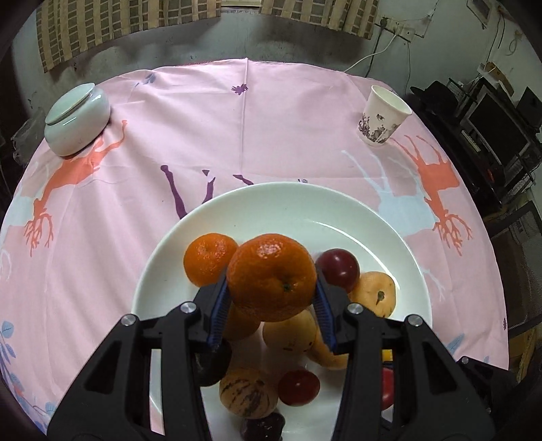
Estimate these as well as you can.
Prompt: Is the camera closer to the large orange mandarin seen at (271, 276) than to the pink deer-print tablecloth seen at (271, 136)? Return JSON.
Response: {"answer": true}

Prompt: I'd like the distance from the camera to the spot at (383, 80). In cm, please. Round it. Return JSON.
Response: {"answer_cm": 82}

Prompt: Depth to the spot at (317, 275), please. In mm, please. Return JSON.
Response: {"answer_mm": 104}

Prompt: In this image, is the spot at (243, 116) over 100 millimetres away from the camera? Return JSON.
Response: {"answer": true}

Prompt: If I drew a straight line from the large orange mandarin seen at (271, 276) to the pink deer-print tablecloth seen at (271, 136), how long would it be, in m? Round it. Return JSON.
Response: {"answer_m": 0.22}

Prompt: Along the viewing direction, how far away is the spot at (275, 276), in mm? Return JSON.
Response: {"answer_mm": 90}

